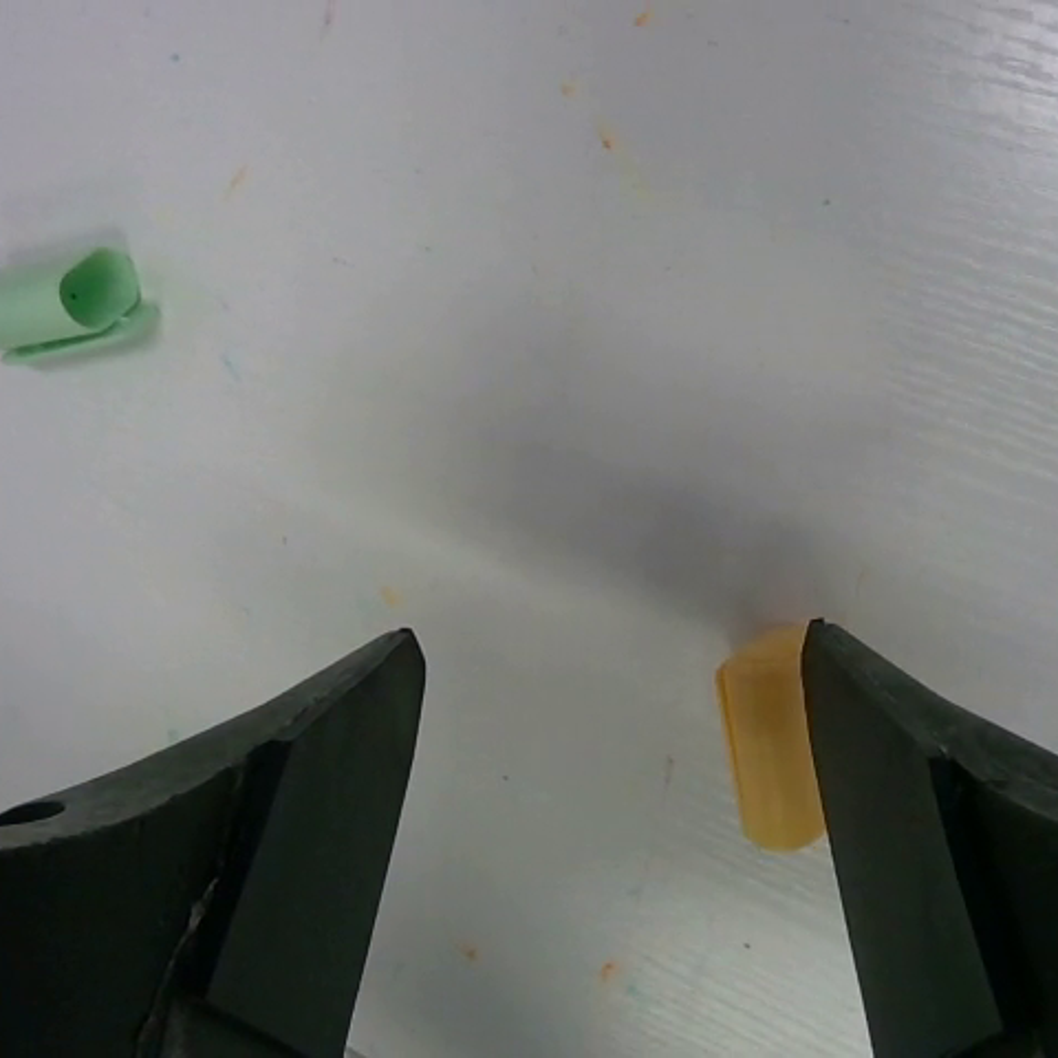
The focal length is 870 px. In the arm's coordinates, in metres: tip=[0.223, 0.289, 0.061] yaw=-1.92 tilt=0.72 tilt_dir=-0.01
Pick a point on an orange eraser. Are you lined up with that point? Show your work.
Orange eraser: at (770, 761)
Going straight down, the gripper lands at: (667, 590)
Offset right in the picture: about 0.023 m
Offset up in the picture: about -0.032 m
Picture right, in the arm's axes = (cos(yaw), sin(yaw)) = (cos(-1.92), sin(-1.92)) = (-0.342, -0.940)
Picture up, in the arm's axes = (-sin(yaw), cos(yaw)) = (0.940, -0.342)
Move = offset right * picture right + offset up * picture up = 0.023 * (-0.342, -0.940) + (-0.032) * (0.940, -0.342) = (-0.038, -0.011) m
Goal = tip + move = (0.223, 0.289) + (-0.038, -0.011) = (0.185, 0.278) m
Distance to move = sqrt((-0.038)^2 + (-0.011)^2) = 0.040 m
Lined up (within 0.02 m)? 0.040 >= 0.02, so no
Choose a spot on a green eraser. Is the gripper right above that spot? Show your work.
Green eraser: at (42, 305)
Going straight down, the gripper lands at: (667, 590)
Offset right in the picture: about -0.133 m
Offset up in the picture: about 0.062 m
Picture right, in the arm's axes = (cos(yaw), sin(yaw)) = (cos(-1.92), sin(-1.92)) = (-0.342, -0.940)
Picture up, in the arm's axes = (-sin(yaw), cos(yaw)) = (0.940, -0.342)
Move = offset right * picture right + offset up * picture up = -0.133 * (-0.342, -0.940) + 0.062 * (0.940, -0.342) = (0.104, 0.104) m
Goal = tip + move = (0.223, 0.289) + (0.104, 0.104) = (0.327, 0.393) m
Distance to move = sqrt(0.104^2 + 0.104^2) = 0.147 m
Lined up (within 0.02 m)? 0.147 >= 0.02, so no
